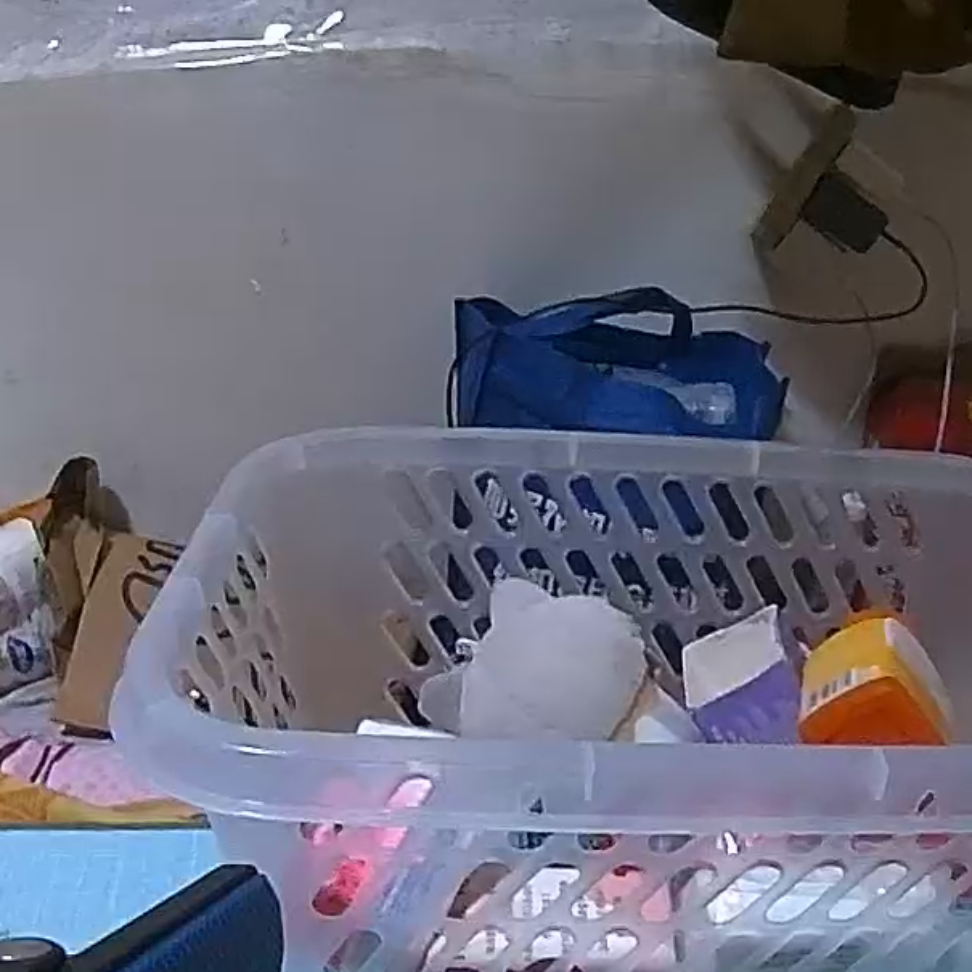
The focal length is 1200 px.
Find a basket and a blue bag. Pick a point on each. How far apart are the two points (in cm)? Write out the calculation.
Basket: at (484, 903), depth ≈ 27.6 cm
Blue bag: at (555, 365), depth ≈ 89.8 cm
Offset across the image ≈ 25.5 cm
Depth offset = 89.8 - 27.6 = 62.2 cm
Total distance = sqrt(offset across the image^2 + depth offset^2) = sqrt(25.5^2 + 62.2^2) = 67.2 cm
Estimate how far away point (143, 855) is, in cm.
38.0
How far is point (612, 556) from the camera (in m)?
0.418
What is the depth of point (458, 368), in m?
0.950
